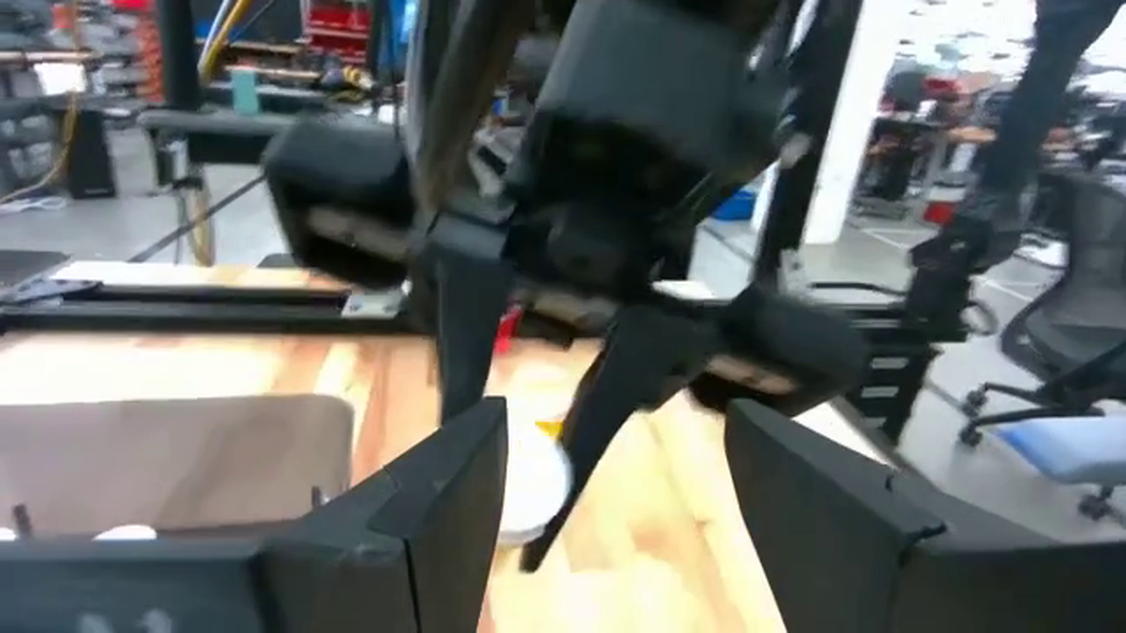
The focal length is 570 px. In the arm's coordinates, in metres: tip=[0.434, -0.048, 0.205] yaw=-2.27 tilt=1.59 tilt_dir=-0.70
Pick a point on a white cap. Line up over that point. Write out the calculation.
White cap: pixel (526, 493)
Spot straight below the gripper: below the image
Gap right in the image ~ -0.017 m
Gap up in the image ~ 0.017 m
Image right, in the arm's axes = (cos(yaw), sin(yaw)) = (cos(-2.27), sin(-2.27)) = (-0.644, -0.765)
Image up, in the arm's axes = (-sin(yaw), cos(yaw)) = (0.765, -0.644)
Move = gap right * image right + gap up * image up = -0.017 * (-0.644, -0.765) + 0.017 * (0.765, -0.644) = (0.024, 0.002) m
Target = tip + move = (0.434, -0.048) + (0.024, 0.002) = (0.458, -0.046) m
Distance to move = sqrt(0.024**2 + 0.002**2) = 0.024 m
Already lined up (within 0.02 m)? 0.024 >= 0.02, so no
